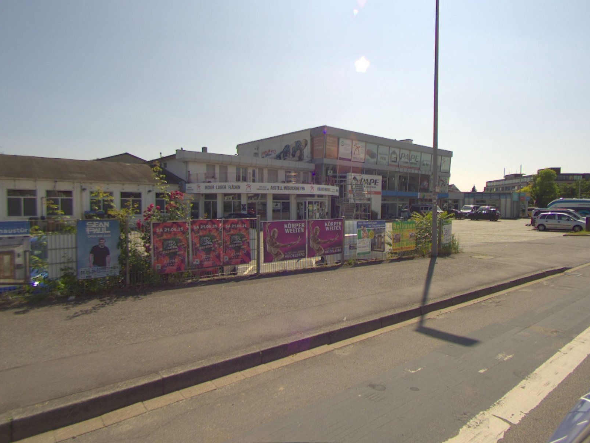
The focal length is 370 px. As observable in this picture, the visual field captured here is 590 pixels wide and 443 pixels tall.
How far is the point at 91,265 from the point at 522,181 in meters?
74.9

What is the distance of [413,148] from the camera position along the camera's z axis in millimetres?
53626

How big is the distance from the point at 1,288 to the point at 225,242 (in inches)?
131

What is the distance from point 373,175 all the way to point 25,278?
146 feet

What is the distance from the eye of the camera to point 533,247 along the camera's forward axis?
15.7 metres

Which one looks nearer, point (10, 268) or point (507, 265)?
point (10, 268)

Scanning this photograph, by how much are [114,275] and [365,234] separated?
6059 mm

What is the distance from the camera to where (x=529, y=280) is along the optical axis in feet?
28.5

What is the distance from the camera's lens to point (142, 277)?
19.8 ft

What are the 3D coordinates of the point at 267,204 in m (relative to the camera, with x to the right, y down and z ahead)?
(-2.41, -1.46, 31.83)

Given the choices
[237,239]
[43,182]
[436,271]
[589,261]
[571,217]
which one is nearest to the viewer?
[237,239]

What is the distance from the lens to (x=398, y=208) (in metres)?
55.5

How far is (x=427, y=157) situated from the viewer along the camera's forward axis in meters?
56.5

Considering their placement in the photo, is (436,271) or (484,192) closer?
(436,271)

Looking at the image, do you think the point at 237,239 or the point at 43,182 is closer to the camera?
the point at 237,239

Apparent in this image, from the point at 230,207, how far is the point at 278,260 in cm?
2526

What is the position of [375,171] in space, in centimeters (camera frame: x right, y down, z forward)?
(1155, -692, 5245)

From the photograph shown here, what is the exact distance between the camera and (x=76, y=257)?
17.9 feet

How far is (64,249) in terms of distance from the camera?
5.37m

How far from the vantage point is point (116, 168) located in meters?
35.3

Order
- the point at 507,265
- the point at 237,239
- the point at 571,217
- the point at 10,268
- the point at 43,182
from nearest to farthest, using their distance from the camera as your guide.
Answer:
1. the point at 10,268
2. the point at 237,239
3. the point at 507,265
4. the point at 43,182
5. the point at 571,217

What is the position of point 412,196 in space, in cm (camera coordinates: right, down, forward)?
(1813, -375, 5620)

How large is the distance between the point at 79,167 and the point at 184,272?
105 feet
